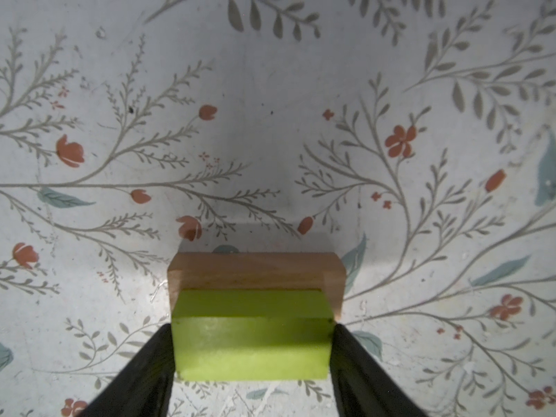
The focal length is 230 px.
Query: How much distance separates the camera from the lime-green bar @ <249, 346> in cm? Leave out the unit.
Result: 8.7
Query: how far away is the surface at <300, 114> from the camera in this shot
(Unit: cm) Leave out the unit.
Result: 9.4
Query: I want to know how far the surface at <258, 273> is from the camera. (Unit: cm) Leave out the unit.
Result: 9.7
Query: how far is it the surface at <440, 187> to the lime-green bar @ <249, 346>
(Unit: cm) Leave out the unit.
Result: 10.3
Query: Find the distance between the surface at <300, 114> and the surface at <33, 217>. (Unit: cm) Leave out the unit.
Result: 12.3
